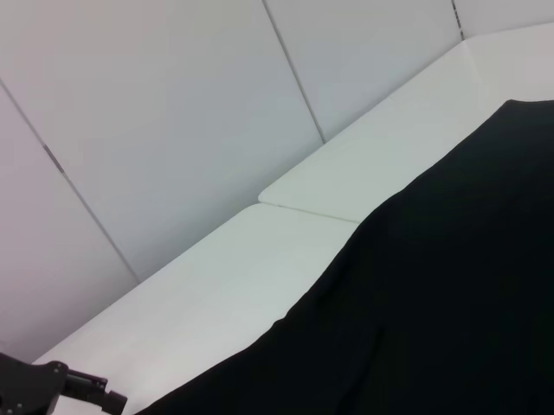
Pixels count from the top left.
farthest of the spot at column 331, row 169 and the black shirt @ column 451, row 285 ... The spot at column 331, row 169
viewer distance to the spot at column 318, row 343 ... 467 millimetres
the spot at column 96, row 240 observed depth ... 775 millimetres
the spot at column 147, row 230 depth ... 806 millimetres
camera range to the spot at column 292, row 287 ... 569 millimetres
